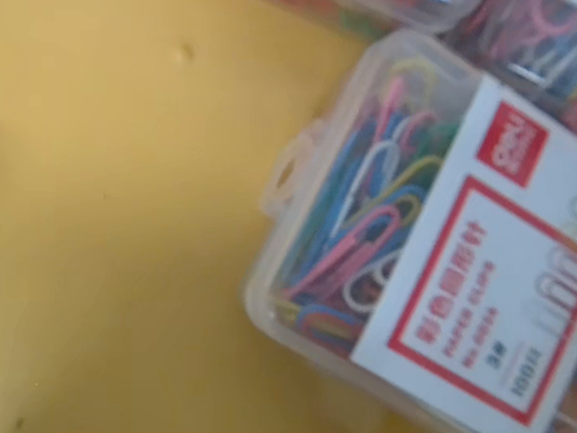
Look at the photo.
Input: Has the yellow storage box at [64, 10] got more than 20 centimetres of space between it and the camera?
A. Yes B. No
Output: B
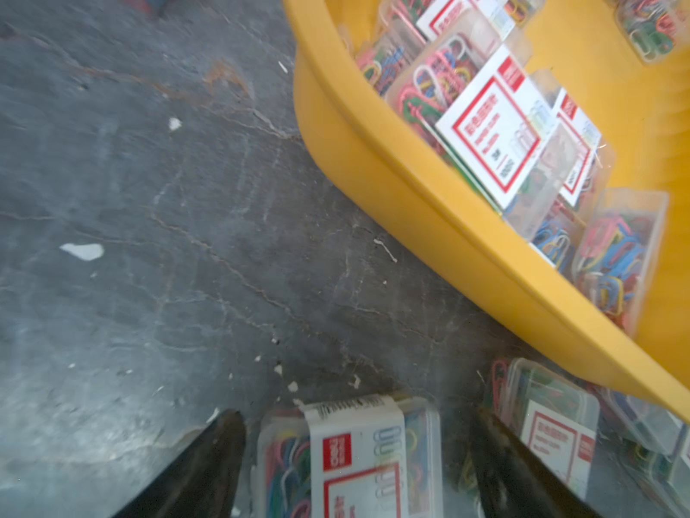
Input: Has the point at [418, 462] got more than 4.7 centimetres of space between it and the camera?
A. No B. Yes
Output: B
